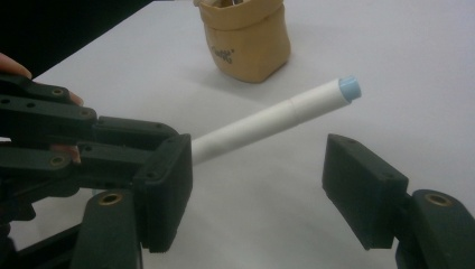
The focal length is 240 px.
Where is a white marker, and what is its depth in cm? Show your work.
Pixel: (328, 98)
Opposite edges: (269, 107), (279, 131)
Size in pixels = √((279 − 269)² + (131 − 107)²) = 26 px
Real size ≈ 1.2 cm
Depth = focal length × real size ÷ size in pixels = 240 × 1.2 ÷ 26 = 11.1 cm
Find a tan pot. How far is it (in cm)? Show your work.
Pixel: (248, 42)
Opposite edges: (207, 41), (288, 41)
Size in pixels = 288 − 207 = 81 px
Real size ≈ 7.7 cm
Depth = focal length × real size ÷ size in pixels = 240 × 7.7 ÷ 81 = 22.8 cm
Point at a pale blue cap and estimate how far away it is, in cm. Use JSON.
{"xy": [350, 89], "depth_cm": 10.1}
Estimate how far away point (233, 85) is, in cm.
25.2
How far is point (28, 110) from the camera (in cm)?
11.4
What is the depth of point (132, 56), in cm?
37.4
